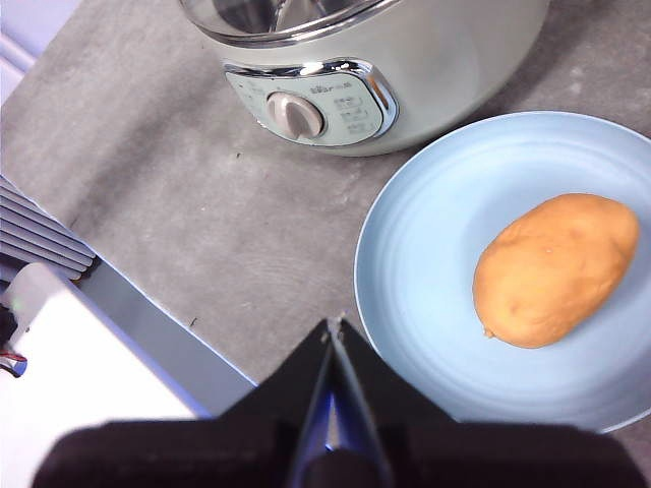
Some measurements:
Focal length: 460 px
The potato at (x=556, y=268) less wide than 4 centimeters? No.
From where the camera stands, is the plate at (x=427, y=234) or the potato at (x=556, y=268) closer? The potato.
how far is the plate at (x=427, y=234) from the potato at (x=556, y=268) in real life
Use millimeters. 105 millimeters.
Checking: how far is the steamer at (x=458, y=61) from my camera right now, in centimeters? 27.7 centimeters.
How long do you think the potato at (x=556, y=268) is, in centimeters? 9.2 centimeters.
